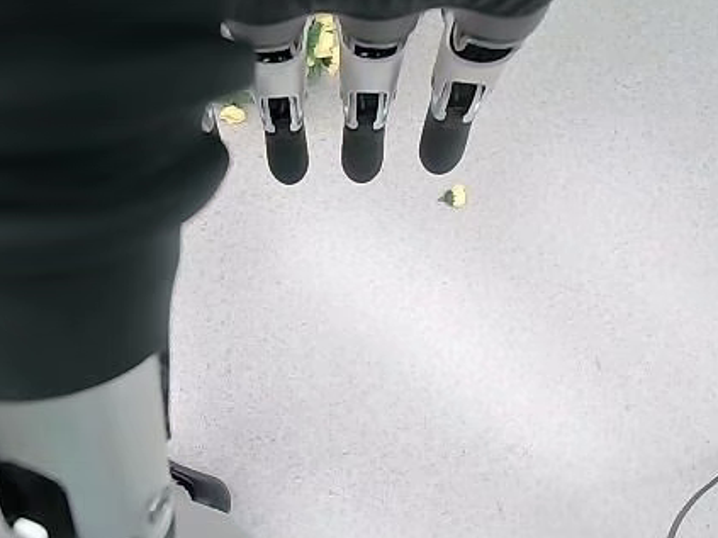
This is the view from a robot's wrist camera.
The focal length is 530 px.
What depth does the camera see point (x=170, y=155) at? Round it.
3in

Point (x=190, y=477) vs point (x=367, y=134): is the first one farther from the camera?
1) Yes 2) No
1)

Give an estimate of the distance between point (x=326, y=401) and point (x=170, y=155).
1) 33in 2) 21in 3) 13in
2)

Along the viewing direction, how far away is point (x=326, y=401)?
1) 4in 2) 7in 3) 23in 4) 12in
3)

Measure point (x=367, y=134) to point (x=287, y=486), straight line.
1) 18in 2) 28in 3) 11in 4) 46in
1)

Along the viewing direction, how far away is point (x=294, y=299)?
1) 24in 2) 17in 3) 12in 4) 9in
1)

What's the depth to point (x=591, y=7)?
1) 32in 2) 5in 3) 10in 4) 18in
1)

